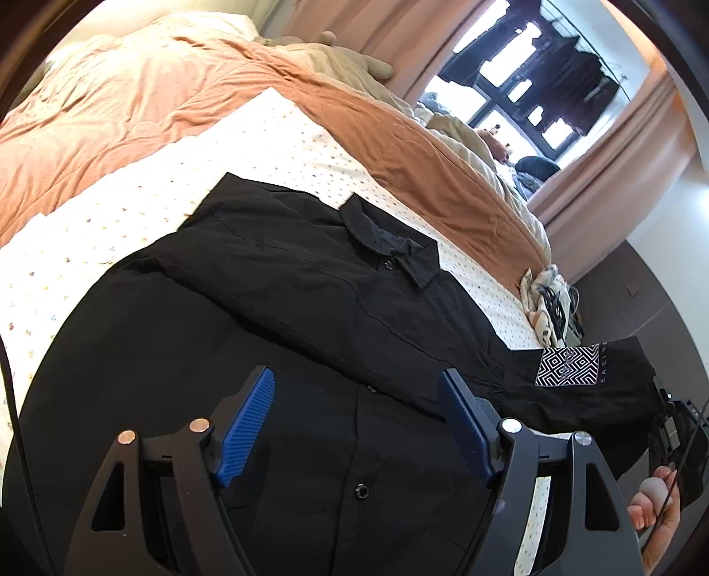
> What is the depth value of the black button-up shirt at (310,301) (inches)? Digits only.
9.8
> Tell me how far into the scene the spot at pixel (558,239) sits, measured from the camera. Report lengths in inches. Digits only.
52.3
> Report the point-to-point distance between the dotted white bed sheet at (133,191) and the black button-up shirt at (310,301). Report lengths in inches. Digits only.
9.8
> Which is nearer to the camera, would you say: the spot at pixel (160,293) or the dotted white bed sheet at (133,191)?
spot at pixel (160,293)
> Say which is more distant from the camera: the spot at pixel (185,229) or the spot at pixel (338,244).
spot at pixel (338,244)
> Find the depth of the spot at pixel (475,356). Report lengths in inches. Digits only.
14.7
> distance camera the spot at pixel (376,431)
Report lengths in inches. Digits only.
8.7
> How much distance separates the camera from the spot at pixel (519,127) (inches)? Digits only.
63.9
